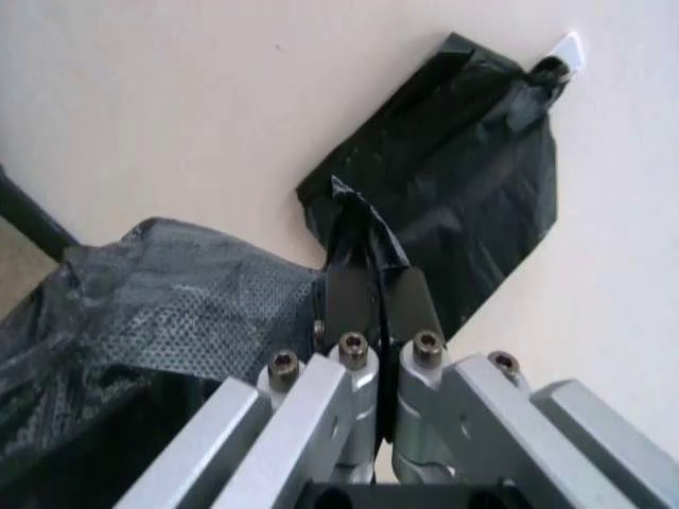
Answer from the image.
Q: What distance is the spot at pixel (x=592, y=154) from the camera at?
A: 58.6 centimetres.
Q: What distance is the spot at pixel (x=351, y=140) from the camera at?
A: 53.4 centimetres.
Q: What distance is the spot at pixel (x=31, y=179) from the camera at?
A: 55.1 centimetres.
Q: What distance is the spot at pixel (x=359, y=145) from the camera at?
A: 53.2 centimetres.
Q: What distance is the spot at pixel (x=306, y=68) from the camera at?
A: 51.3 centimetres.
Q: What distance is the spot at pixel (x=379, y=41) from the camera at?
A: 50.4 centimetres.
